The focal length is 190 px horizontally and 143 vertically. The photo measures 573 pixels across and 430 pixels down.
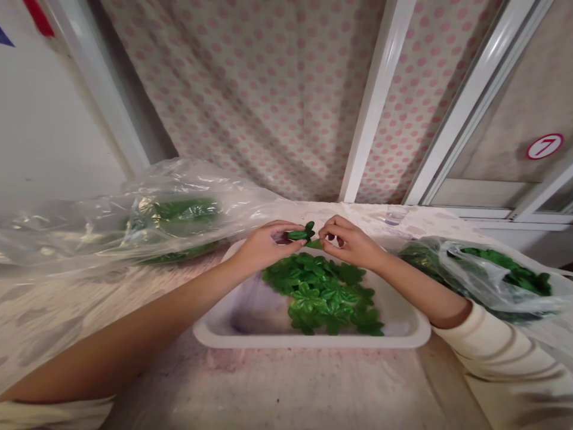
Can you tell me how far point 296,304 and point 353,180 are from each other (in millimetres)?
583

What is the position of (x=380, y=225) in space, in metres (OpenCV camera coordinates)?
(0.300, 0.042, 0.564)

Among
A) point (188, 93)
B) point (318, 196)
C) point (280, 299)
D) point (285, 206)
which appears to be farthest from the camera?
point (318, 196)

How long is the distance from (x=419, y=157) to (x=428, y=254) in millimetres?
638

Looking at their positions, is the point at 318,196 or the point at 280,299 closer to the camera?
the point at 280,299

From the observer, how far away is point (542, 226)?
0.808m

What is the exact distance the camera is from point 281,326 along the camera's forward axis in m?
0.277

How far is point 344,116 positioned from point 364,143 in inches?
6.07

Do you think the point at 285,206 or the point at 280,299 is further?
the point at 285,206

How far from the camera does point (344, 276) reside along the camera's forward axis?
0.341 meters

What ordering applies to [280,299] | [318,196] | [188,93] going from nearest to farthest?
1. [280,299]
2. [188,93]
3. [318,196]

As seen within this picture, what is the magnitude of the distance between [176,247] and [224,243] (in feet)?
0.510

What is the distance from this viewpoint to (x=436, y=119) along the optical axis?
61.2 cm

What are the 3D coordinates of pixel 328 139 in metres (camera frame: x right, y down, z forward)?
(0.160, -0.372, 0.685)

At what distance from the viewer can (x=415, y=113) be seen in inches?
23.70

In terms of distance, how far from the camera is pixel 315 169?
76.8cm

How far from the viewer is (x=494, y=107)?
1.826 ft

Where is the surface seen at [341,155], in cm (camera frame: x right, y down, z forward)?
(22.3, -31.6, 72.3)

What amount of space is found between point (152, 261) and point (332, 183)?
69.6 centimetres

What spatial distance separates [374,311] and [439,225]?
1.597 ft

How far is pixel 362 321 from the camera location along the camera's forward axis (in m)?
0.273

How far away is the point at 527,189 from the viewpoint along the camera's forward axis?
0.720m

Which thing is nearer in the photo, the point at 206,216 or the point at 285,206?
the point at 206,216
